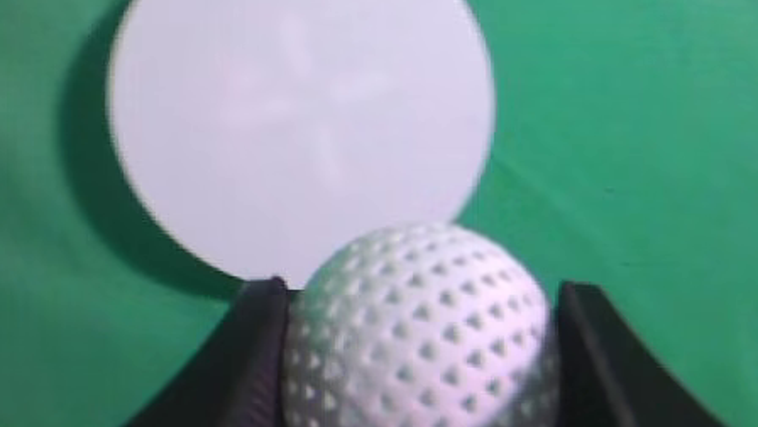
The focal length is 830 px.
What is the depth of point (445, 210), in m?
0.27
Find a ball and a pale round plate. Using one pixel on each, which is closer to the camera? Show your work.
Ball: at (422, 378), depth ≈ 9.8 cm
Pale round plate: at (302, 92), depth ≈ 26.2 cm
Comparison: 9.8 < 26.2
Closer: ball
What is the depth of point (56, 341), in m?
0.26
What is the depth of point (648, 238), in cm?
27.3
